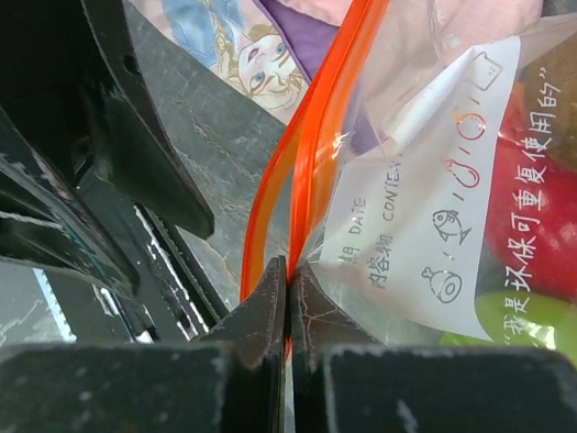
Find the distance between the point at (431, 87) and the point at (180, 281). (Unit: centimeters) Leave out the unit.
25.2
distance camera the point at (35, 114)
(Unit: centimeters) Leave out the unit.
18.6
camera distance: the point at (64, 245) less than the point at (459, 190)? Reply YES or NO.
NO
Which is the closer of the two, the point at (431, 87) or the point at (56, 225)?
point at (431, 87)
Checking: how far is the point at (180, 281) from my camera right now? (Unit: centimeters) Leave out the unit.
33.1
Now find how far the point at (35, 114) is from the point at (64, 245). (Unit: centimeters) Leave out the unit.
6.4
Please report the distance between the lens and the point at (169, 126). (Unit: centimeters) Leave out the unit.
35.7
